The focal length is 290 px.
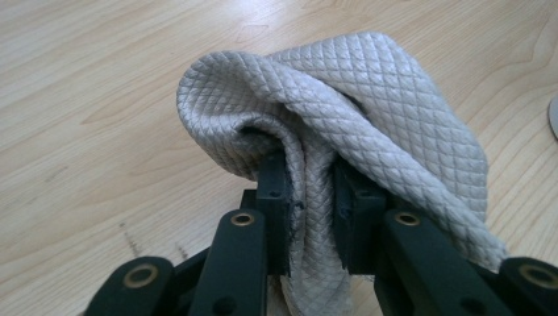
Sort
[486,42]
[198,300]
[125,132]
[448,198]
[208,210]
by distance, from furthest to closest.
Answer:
[486,42], [125,132], [208,210], [448,198], [198,300]

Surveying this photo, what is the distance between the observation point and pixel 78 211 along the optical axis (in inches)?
6.57

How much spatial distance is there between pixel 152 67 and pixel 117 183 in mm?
94

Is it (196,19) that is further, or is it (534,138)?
(196,19)

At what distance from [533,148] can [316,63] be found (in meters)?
0.190

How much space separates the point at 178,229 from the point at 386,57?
13.9 centimetres

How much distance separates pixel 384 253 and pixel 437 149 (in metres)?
0.032

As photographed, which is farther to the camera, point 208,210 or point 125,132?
point 125,132

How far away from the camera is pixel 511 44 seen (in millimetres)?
230

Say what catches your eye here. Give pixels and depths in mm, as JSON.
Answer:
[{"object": "grey quilted cloth", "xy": [342, 125], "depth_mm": 77}]

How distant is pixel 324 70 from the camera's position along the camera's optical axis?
0.085 meters

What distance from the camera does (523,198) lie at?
17.3 cm

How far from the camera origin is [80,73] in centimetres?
21.3

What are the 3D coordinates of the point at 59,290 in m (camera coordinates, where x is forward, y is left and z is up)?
(0.148, 0.115, -0.069)

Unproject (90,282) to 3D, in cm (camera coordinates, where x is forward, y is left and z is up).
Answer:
(15.0, 10.0, -6.6)

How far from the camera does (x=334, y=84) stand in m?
0.085

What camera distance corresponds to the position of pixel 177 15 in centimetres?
24.2

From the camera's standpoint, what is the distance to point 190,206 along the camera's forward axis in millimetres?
169
